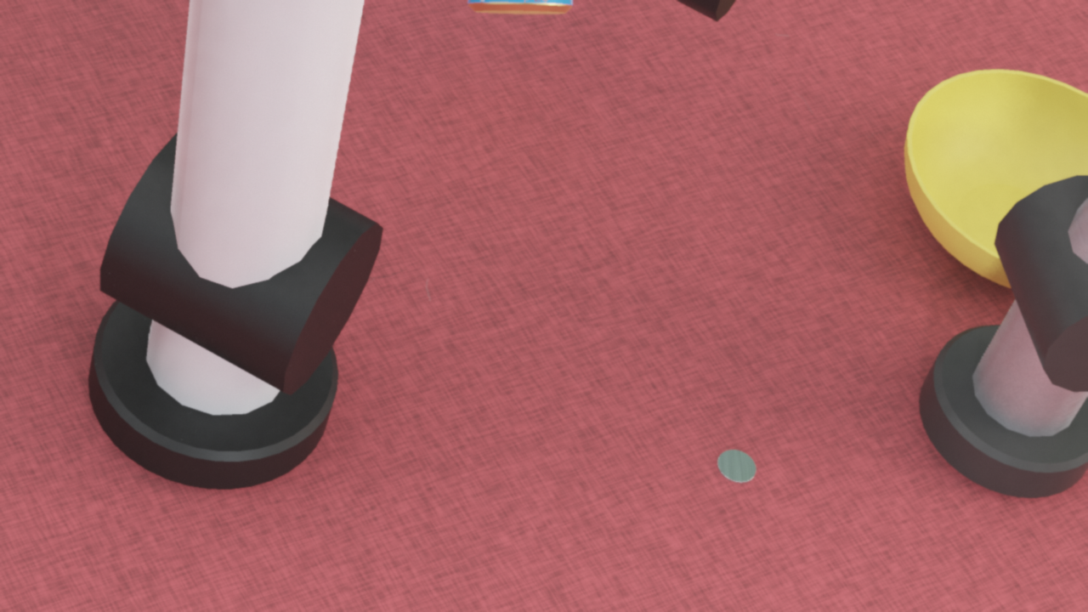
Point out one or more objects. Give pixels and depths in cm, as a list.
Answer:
- coin (736, 467): 168.8 cm

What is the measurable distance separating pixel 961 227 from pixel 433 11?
38.2 centimetres

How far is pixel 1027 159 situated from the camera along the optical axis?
1.912 m

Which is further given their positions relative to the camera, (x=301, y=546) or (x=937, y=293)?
(x=937, y=293)

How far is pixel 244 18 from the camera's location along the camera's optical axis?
50.95 inches

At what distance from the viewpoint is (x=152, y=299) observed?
1.508m

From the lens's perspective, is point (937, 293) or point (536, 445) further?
point (937, 293)

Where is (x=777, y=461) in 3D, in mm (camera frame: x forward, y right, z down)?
(1701, 142, 95)

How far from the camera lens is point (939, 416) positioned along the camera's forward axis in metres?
1.723

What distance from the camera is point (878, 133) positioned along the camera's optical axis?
75.15 inches

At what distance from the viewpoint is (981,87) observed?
6.215 feet

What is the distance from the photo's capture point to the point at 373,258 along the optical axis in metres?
1.564

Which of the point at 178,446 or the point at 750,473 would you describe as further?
the point at 750,473

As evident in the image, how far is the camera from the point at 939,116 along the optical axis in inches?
74.16

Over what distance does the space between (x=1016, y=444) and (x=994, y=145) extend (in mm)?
278

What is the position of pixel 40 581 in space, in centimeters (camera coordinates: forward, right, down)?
(152.2, -27.4, 15.0)

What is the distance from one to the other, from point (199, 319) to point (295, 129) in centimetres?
17.5

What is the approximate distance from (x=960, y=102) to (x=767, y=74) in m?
0.133
